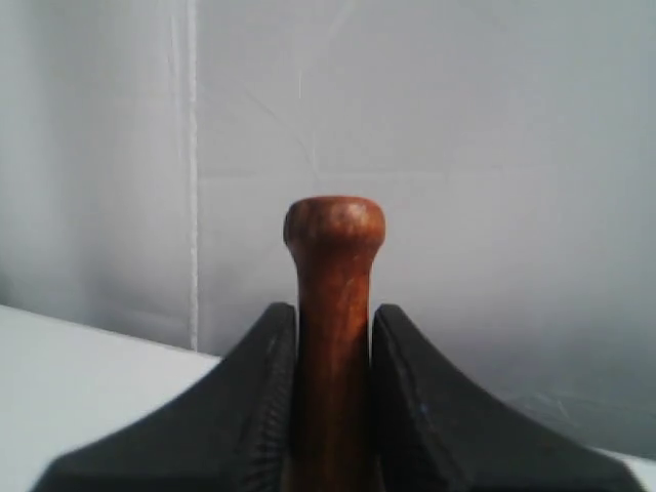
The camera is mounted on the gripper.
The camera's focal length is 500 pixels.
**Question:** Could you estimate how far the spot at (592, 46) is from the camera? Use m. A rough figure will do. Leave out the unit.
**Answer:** 0.35

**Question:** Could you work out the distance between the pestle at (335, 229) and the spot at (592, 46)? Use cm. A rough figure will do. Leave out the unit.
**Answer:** 33

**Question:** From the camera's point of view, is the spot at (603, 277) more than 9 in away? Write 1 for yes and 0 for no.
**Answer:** 1

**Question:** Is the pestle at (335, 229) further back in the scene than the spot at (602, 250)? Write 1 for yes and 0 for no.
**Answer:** 0

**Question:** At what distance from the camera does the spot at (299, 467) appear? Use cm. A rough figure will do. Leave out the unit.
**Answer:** 11

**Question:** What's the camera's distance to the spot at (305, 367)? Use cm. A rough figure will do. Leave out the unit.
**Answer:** 11

